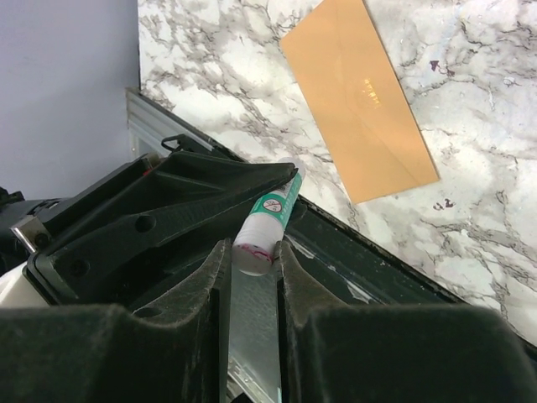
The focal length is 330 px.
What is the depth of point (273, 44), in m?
0.410
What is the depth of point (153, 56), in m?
0.590
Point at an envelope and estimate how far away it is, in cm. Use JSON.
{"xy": [334, 52], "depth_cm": 35.8}
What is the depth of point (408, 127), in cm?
33.4
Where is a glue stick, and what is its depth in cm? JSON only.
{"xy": [263, 227], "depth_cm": 14.9}
